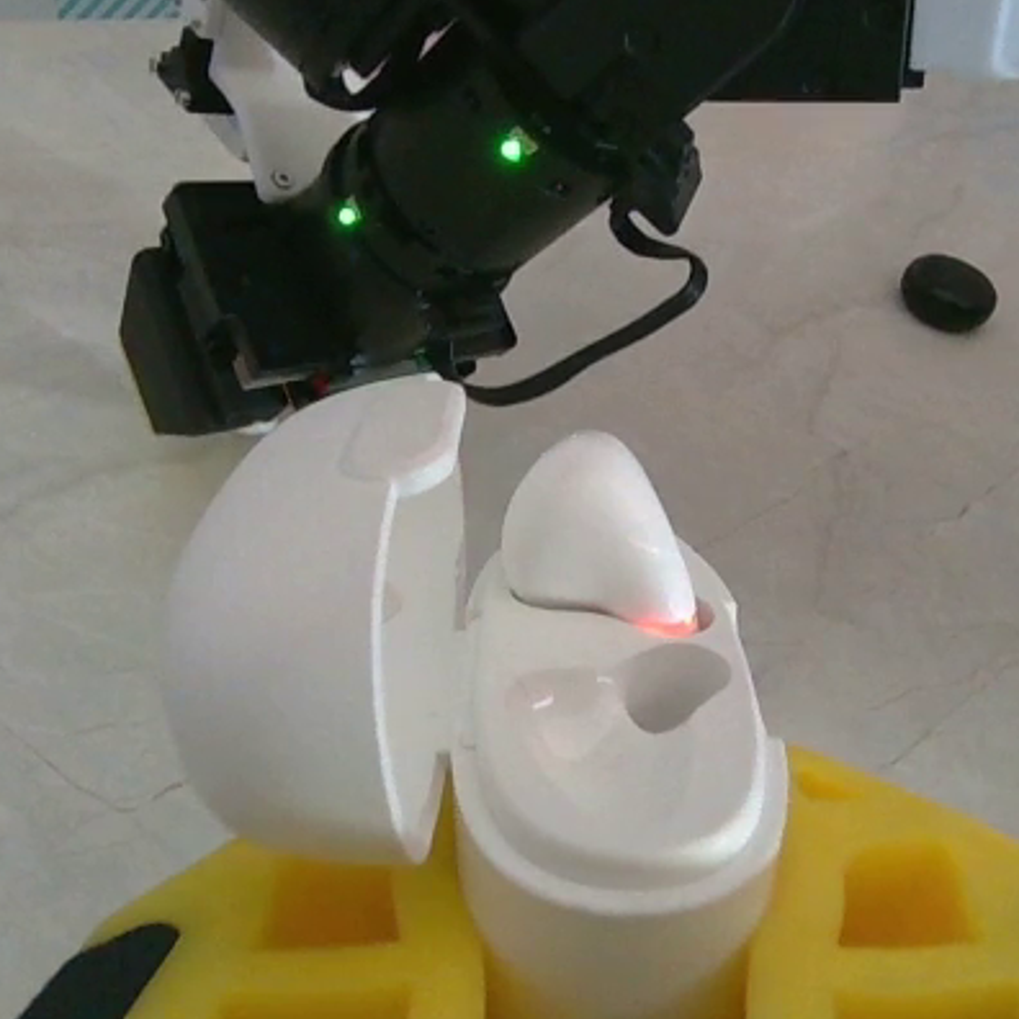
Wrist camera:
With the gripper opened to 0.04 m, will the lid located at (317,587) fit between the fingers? yes
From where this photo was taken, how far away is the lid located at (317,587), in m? 0.063 m
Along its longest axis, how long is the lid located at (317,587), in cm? 3.2 cm
